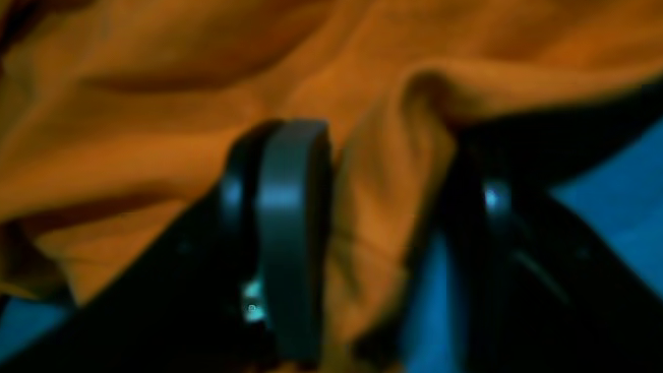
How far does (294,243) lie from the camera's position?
0.09 m

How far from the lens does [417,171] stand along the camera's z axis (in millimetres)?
92

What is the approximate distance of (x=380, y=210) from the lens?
9.5cm

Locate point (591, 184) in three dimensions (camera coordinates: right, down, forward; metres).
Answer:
(0.041, 0.000, 0.085)

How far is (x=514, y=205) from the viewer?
0.263ft

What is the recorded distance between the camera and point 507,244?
3.08 inches

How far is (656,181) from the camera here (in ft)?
0.27

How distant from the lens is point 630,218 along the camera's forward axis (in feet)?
0.28

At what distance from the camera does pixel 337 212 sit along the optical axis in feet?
0.32

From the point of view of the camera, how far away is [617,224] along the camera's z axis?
86mm
